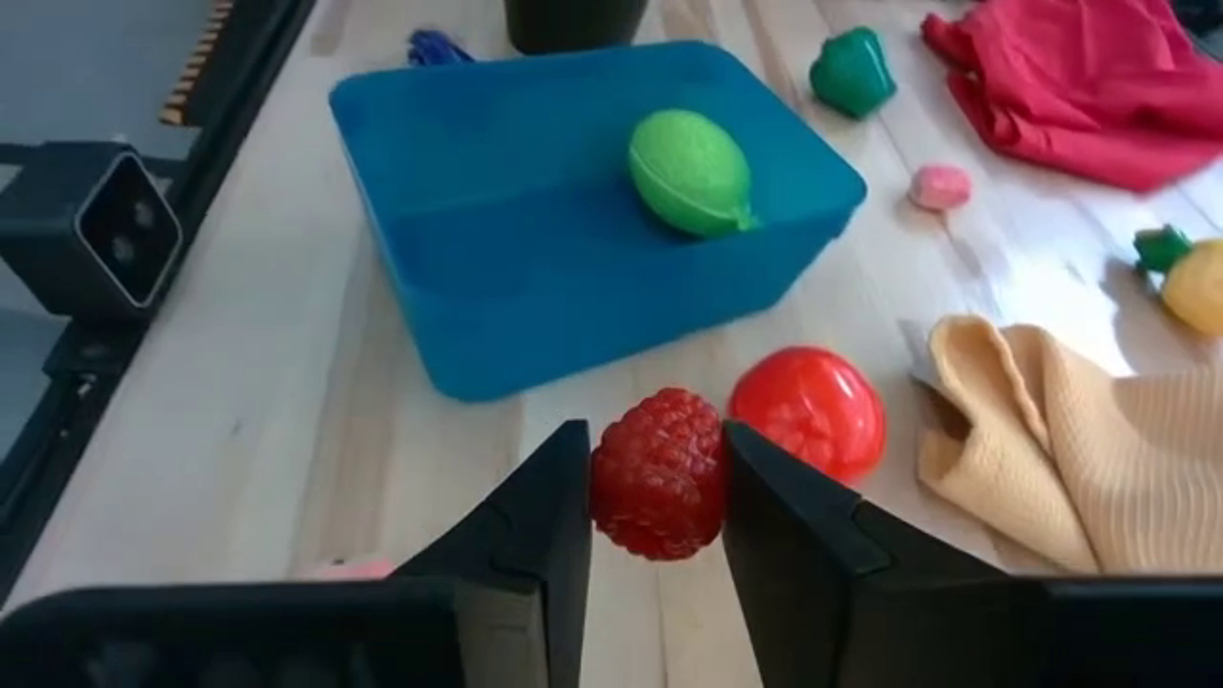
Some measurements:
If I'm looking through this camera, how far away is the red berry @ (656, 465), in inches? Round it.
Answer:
4
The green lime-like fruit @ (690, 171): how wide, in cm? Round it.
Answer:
5
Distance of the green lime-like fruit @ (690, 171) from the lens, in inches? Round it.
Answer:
11
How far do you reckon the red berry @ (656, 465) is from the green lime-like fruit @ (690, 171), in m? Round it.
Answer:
0.21
